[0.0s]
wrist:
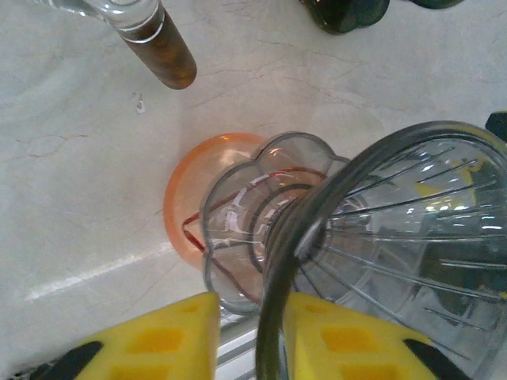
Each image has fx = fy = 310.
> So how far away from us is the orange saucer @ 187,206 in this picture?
Around 22.1 cm.
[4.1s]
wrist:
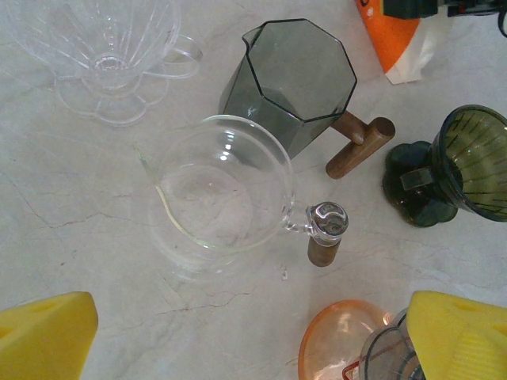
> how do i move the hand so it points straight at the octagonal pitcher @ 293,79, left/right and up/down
Slide 3.0 cm right and 4.8 cm up.
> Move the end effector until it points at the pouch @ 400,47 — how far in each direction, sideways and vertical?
Go 16.9 cm right and 6.5 cm up.
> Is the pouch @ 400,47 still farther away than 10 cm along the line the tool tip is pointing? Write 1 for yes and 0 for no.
1
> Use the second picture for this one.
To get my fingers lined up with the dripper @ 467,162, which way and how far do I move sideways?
Probably 22.3 cm right.
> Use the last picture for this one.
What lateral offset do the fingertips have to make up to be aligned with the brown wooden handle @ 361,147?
It's 8.7 cm right.
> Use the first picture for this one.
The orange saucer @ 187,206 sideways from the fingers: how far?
My estimate is 4.4 cm left.
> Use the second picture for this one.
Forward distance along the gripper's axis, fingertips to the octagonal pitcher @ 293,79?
About 15.6 cm along the axis.
